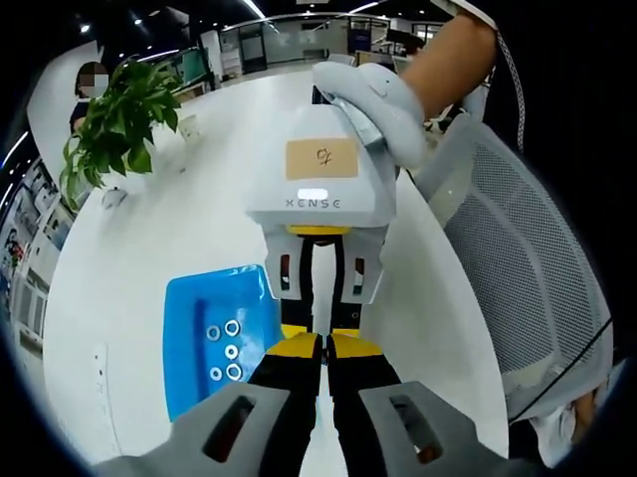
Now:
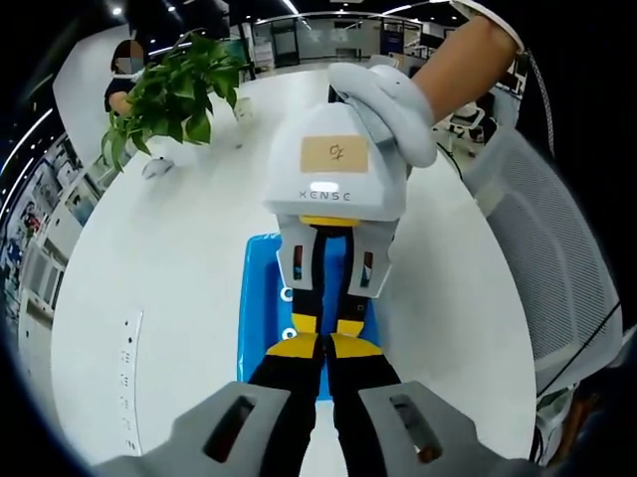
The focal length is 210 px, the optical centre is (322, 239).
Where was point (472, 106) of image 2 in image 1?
hidden
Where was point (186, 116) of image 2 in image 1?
[127, 149]
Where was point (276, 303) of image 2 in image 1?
[203, 341]
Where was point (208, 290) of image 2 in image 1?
[151, 327]
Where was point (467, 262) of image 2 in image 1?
[412, 287]
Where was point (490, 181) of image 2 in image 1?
[447, 182]
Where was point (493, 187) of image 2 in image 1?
[451, 188]
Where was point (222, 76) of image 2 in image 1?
[157, 102]
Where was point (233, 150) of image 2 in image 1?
[177, 175]
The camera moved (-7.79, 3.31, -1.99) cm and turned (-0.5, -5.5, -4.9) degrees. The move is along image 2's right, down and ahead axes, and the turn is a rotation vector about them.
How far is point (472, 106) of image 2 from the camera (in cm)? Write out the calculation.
In image 1: hidden, so can't triangulate
Depth ≈ 119.2 cm
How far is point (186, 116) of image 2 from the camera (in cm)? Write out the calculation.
In image 1: (127, 149)
Lens distortion: too large to triangulate
Depth ≈ 32.7 cm
